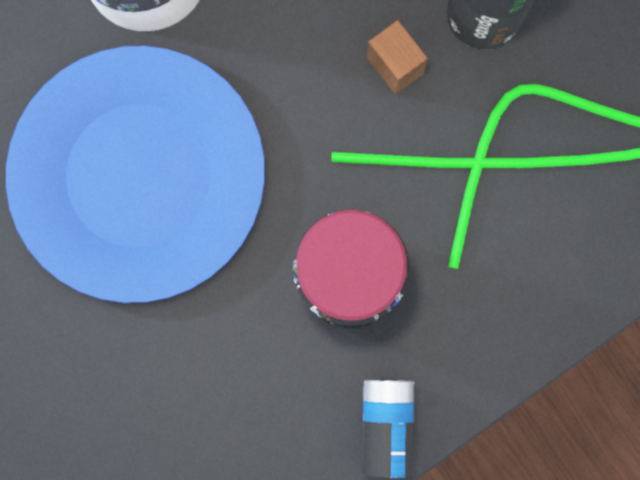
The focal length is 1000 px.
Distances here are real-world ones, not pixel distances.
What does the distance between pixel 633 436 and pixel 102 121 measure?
0.985 m

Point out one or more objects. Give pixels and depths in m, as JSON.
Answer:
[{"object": "block", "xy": [396, 57], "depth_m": 0.660}, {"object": "plate", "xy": [135, 174], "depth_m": 0.691}]

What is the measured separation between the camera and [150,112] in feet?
2.281

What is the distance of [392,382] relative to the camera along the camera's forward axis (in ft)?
2.108

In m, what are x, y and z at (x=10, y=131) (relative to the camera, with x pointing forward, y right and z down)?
(0.700, -0.218, -0.076)

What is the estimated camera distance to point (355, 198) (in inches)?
27.13

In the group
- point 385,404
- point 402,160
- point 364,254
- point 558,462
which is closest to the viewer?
point 364,254

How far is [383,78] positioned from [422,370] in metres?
0.204

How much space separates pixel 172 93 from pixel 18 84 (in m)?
0.112

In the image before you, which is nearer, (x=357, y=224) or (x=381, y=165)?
(x=357, y=224)

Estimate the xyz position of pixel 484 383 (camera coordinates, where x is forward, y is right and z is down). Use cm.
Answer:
(67.3, 11.1, 9.7)

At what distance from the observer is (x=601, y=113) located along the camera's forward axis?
686 millimetres

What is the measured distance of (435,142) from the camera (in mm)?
692

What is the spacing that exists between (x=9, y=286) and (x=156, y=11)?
0.703 feet

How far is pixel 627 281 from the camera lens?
678 mm

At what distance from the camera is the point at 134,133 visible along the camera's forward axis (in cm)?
69.4

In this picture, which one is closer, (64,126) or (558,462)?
(64,126)

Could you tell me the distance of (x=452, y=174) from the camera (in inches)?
27.14
